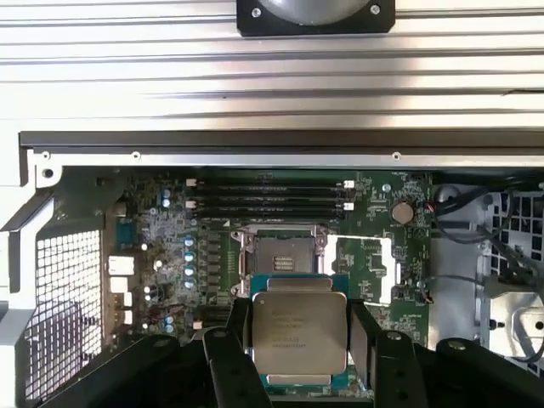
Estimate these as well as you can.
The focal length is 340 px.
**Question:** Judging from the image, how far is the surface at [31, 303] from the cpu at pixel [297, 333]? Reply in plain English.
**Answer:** About 0.164 metres apart.

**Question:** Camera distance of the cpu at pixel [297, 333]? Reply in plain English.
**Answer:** Somewhere near 0.154 metres.

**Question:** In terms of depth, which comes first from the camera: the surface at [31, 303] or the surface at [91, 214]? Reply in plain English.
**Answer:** The nearer one is the surface at [31, 303].

